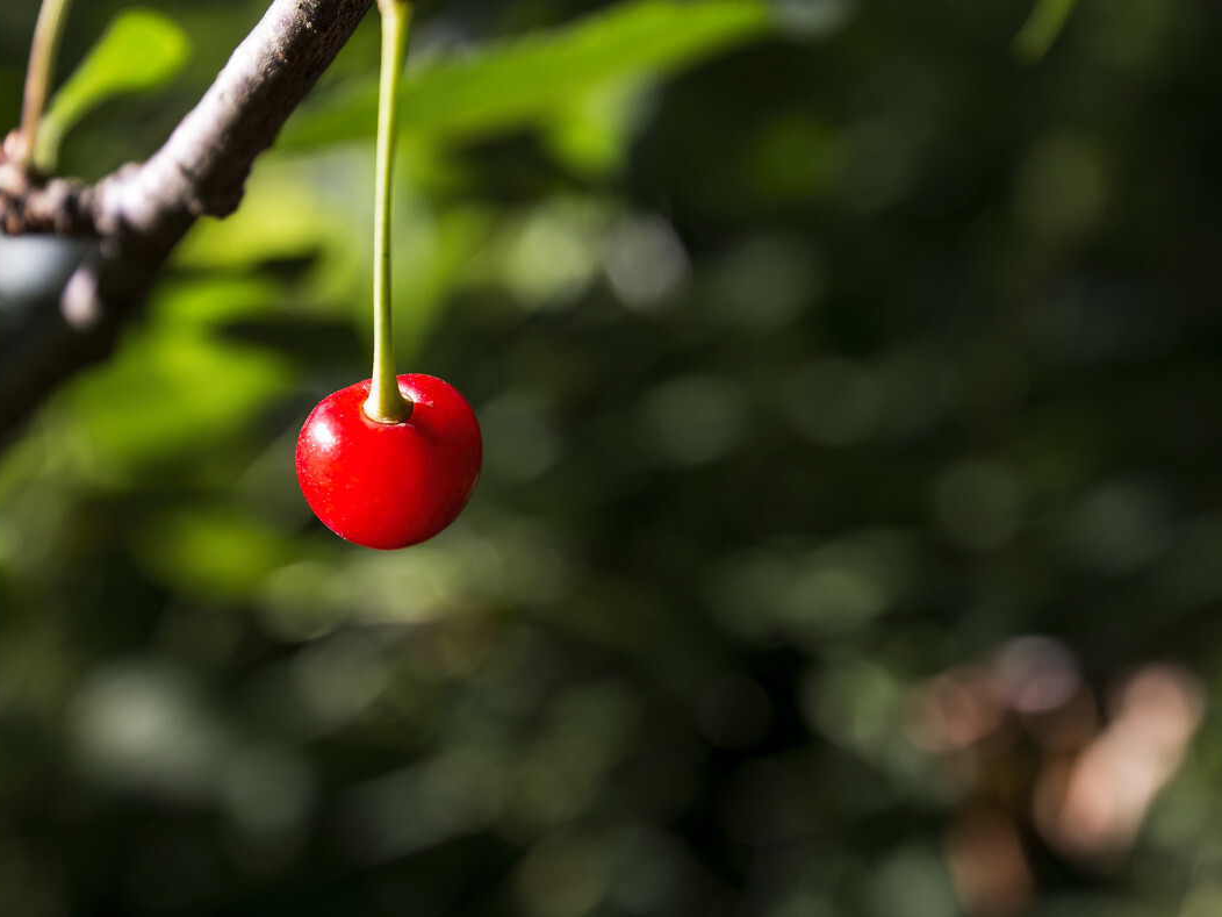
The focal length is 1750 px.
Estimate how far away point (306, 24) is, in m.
0.168
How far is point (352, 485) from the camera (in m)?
0.190
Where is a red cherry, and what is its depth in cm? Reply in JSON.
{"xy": [389, 463], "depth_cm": 19.0}
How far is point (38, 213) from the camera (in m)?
0.228
